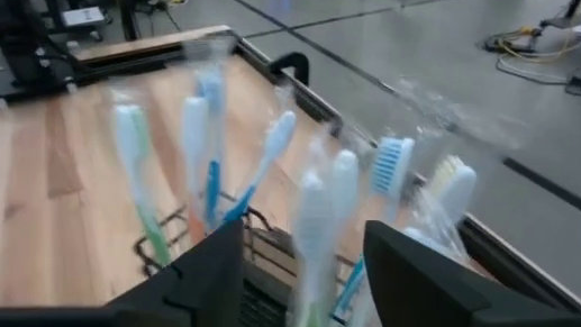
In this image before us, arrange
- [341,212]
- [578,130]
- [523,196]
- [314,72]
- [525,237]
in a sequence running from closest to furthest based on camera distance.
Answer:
[341,212]
[525,237]
[523,196]
[578,130]
[314,72]

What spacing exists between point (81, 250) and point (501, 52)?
342.7 cm

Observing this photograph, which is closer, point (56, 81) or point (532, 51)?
point (56, 81)

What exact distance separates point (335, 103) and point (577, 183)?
4.277ft

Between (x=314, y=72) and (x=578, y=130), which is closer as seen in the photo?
(x=578, y=130)

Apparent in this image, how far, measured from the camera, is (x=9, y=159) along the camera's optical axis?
17.84 inches

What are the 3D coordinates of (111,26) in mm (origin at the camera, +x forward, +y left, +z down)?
(3285, 1654, -1268)

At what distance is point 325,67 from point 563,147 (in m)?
1.54

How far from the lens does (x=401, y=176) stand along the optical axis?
0.543 ft

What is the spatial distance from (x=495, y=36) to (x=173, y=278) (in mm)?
3872

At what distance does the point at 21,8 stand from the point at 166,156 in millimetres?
322

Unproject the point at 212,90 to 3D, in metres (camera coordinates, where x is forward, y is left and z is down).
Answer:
(0.203, 0.044, -0.041)

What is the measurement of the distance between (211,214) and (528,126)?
2427 mm

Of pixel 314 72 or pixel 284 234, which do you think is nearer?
pixel 284 234

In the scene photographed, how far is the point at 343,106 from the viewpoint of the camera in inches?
91.86

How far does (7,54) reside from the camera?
54.7cm

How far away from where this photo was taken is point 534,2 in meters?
4.01

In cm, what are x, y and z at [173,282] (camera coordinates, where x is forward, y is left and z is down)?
(6.6, 2.2, 2.2)

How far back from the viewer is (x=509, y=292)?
0.212 feet

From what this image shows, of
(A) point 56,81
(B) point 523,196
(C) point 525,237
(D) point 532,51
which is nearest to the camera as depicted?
(A) point 56,81

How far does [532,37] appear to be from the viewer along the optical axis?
3.19 meters

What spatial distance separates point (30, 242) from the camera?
0.35 meters

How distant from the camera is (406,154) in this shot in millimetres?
164
